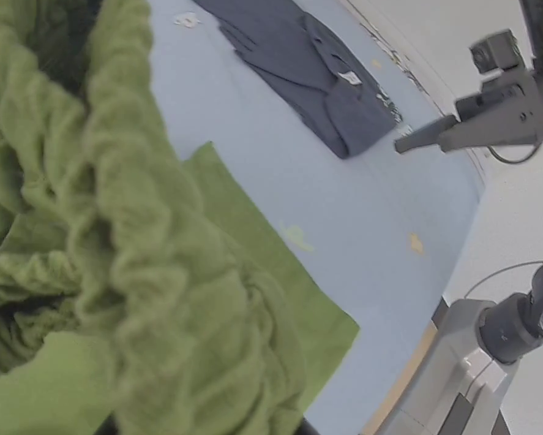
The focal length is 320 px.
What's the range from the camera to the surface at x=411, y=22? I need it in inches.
About 27.7in
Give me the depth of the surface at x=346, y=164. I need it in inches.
About 18.2in
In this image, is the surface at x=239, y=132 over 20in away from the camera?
No
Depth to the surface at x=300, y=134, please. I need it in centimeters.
About 43.7cm
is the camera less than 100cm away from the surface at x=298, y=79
Yes
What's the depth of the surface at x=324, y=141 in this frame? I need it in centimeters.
About 45.3cm
